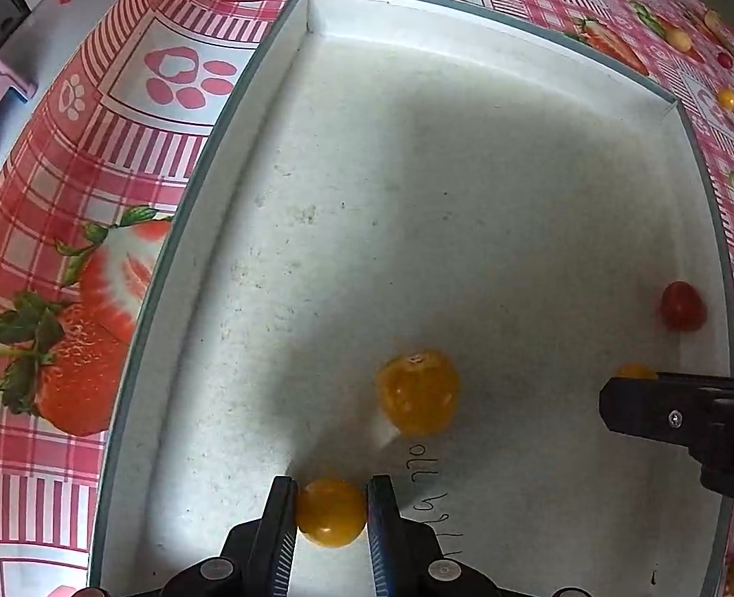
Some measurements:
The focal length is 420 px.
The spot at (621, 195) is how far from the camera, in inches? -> Maybe 7.0 in.
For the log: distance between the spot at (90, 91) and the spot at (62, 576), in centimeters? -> I'd say 18.3 cm.
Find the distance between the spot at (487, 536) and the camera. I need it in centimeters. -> The camera is 11.8 cm from the spot at (487, 536).
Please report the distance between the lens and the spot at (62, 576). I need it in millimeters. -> The depth is 93 mm.
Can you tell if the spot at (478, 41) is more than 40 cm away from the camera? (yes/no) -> no
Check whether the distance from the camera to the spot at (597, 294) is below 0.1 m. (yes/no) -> no
